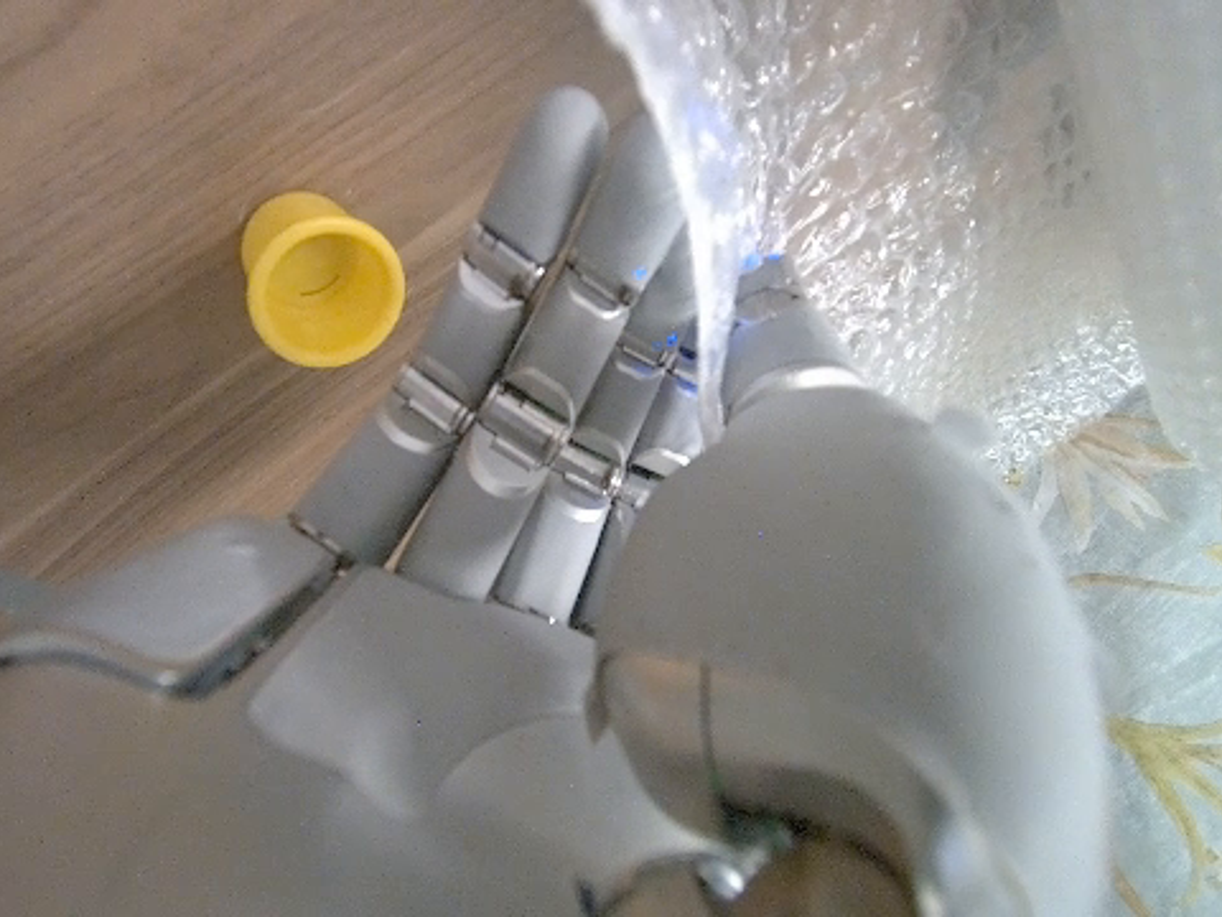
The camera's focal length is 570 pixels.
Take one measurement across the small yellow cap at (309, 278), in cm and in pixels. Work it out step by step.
Actual size ≈ 5.2 cm
Edge pixels: (248, 278), (403, 278)
Size in the image = 403 − 248 = 155 px
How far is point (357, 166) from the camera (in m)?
0.22
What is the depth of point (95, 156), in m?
0.17
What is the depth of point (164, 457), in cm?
24.8
